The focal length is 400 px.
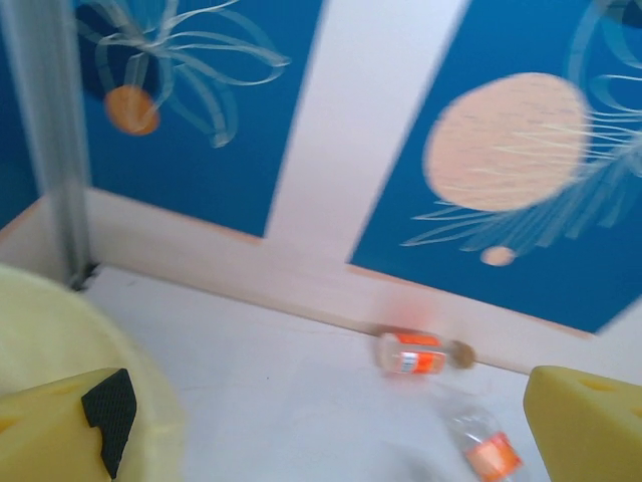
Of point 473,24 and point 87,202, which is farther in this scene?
point 87,202

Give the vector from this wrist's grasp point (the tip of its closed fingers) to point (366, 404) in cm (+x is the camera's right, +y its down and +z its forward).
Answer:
(6.2, 19.7, 46.4)

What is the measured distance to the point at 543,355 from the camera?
0.658m

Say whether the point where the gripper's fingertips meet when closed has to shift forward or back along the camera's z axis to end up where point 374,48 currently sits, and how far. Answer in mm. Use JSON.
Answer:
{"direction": "forward", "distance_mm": 299}

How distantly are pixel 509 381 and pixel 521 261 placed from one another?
0.244m

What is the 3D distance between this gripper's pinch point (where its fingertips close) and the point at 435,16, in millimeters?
385

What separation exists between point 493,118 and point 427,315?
323 millimetres

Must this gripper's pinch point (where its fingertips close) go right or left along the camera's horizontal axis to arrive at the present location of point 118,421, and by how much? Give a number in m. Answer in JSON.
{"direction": "left", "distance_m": 0.048}

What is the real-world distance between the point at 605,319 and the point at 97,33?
76.9cm

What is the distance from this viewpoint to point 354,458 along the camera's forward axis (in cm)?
49.6

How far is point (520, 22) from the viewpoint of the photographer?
0.365 metres

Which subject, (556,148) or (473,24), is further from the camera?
(556,148)

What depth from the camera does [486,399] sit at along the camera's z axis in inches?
24.43

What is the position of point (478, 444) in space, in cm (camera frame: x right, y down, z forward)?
(20.7, 26.8, 51.4)

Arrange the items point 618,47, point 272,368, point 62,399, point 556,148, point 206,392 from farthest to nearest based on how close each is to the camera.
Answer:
point 272,368, point 206,392, point 556,148, point 618,47, point 62,399

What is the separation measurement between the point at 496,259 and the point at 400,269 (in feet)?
0.428

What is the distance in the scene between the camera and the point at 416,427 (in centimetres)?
55.1

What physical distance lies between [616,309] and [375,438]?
40.2 cm

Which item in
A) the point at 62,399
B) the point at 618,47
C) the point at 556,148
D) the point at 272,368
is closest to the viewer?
the point at 62,399

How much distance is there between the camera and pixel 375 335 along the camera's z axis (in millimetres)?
655

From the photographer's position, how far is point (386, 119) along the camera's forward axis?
1.434ft

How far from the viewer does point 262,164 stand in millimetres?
488

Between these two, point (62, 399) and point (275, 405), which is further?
point (275, 405)

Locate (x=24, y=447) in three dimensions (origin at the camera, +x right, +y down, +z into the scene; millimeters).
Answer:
(-48, 33, 63)

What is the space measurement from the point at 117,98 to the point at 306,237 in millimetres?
286

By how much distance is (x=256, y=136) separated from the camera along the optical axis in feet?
1.529

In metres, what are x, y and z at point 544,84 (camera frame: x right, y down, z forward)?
(0.226, -0.158, 0.396)
